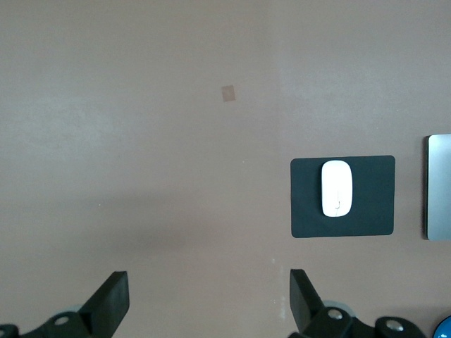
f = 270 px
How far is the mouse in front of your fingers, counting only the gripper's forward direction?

The forward offset of the mouse from the gripper's fingertips along the gripper's axis is 37.2 cm.

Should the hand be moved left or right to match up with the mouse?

The mouse lies to the gripper's right.

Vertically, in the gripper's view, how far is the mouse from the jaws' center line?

The vertical component of the mouse's offset from the gripper axis, in the wrist image, is 3.0 cm up.

